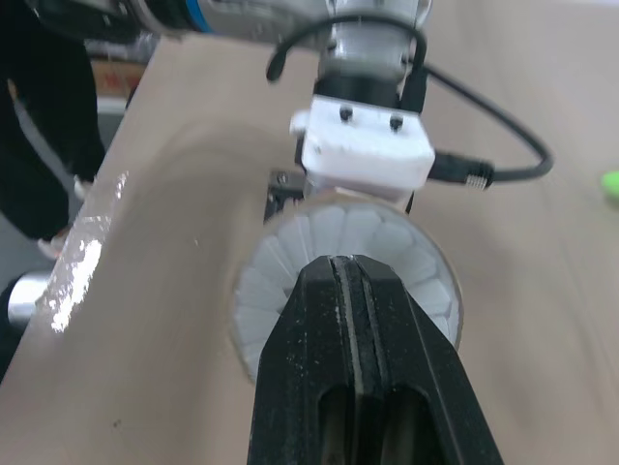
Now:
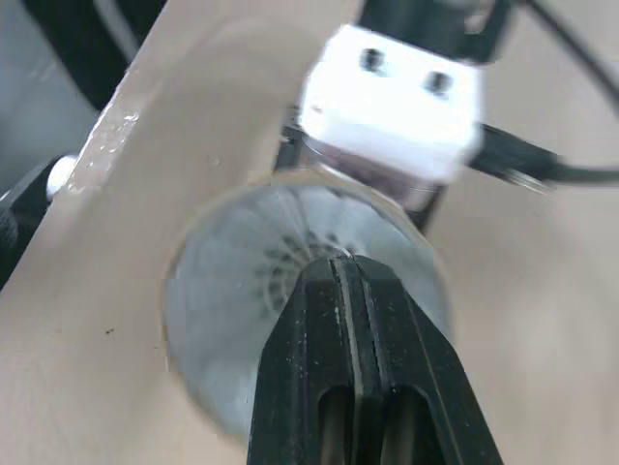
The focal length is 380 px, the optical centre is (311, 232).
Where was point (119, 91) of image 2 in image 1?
[92, 198]
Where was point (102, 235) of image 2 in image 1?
[96, 328]
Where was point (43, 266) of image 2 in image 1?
[35, 372]
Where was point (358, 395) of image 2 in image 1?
on the gripper
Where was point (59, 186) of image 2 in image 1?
[43, 291]
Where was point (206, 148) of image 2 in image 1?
[185, 232]
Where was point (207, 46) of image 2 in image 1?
[169, 151]
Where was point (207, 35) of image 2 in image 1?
[167, 142]
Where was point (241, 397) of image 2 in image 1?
hidden
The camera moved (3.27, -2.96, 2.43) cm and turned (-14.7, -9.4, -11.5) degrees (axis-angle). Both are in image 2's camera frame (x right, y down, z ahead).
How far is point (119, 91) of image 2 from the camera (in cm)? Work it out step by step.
Match in image 1: (92, 198)
Lens distortion: small
With the camera's turn undone = (92, 198) rotated by (14.7, 9.4, 11.5) degrees = (177, 64)
Disparity in x = 177 - 119 = 58 px
Pixels from centre = 177 - 311 = -134 px
Depth = (focal length * move right - pixels from centre * move ahead) / disparity = (380 * 3.27 - (-134) * 2.43) / 58 = (1242.6 - (-325.62)) / 58 = 1568.22 / 58 = 27.0 cm
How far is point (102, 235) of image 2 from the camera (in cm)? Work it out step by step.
Match in image 1: (96, 328)
Lens distortion: small
With the camera's turn undone = (96, 328) rotated by (14.7, 9.4, 11.5) degrees = (171, 191)
Disparity in x = 171 - 102 = 69 px
Pixels from centre = 171 - 311 = -140 px
Depth = (focal length * move right - pixels from centre * move ahead) / disparity = (380 * 3.27 - (-140) * 2.43) / 69 = (1242.6 - (-340.2)) / 69 = 1582.8 / 69 = 22.9 cm
